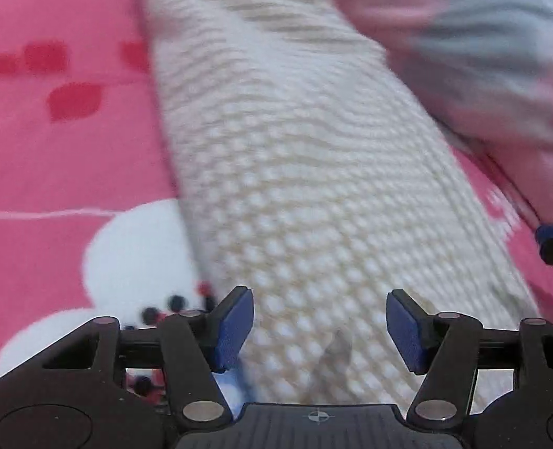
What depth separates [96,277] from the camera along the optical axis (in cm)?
17.8

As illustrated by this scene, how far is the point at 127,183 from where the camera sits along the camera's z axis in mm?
212

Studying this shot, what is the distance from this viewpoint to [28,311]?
154 millimetres

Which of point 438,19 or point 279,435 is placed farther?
point 438,19

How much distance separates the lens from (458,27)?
0.330 metres

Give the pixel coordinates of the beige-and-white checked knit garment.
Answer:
(319, 186)

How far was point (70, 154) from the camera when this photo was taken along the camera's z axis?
206mm

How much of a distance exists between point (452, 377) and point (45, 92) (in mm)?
272

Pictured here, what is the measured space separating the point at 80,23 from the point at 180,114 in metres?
0.142

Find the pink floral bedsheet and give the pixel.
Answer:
[19,155]

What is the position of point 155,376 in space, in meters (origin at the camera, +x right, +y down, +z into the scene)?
(-0.054, 0.066, 0.156)

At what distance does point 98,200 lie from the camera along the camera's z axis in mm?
199

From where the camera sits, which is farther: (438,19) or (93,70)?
(438,19)

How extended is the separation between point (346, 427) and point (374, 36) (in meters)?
0.436

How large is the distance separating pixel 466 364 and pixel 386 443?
0.097ft

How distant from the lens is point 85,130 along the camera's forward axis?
218mm

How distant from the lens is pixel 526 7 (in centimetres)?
28.8

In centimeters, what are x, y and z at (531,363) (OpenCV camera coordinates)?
(5.3, 3.1, 6.6)
